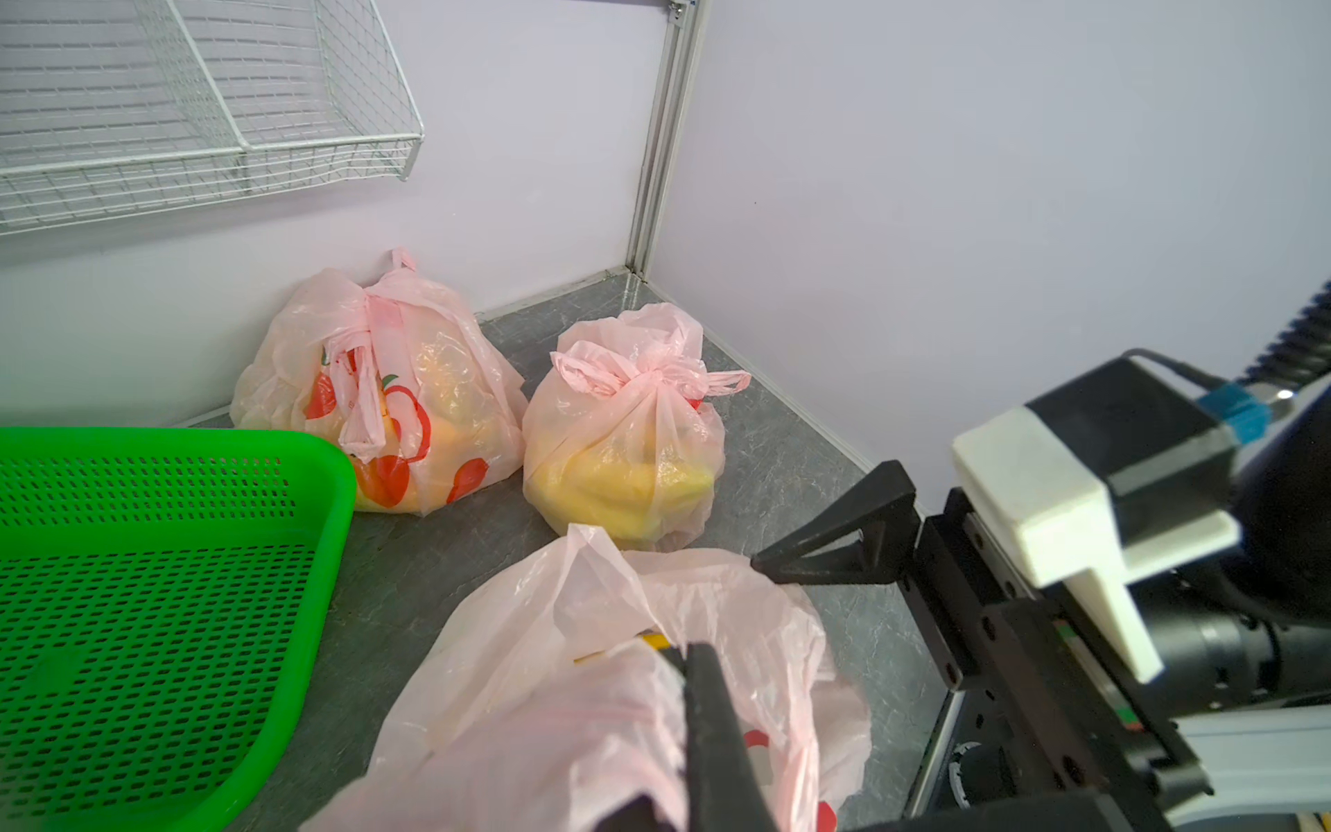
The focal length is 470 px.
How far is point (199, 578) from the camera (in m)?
0.39
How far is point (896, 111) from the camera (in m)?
0.54
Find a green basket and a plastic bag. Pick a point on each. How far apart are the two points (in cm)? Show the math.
Green basket: pixel (173, 539), depth: about 39.2 cm
Plastic bag: pixel (376, 371), depth: about 41.5 cm
Gap in the image plane: about 20.7 cm
Depth gap = 41.5 - 39.2 = 2.3 cm
Total distance = sqrt(gap in the image plane^2 + depth gap^2) = sqrt(20.7^2 + 2.3^2) = 20.8 cm
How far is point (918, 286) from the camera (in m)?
0.59
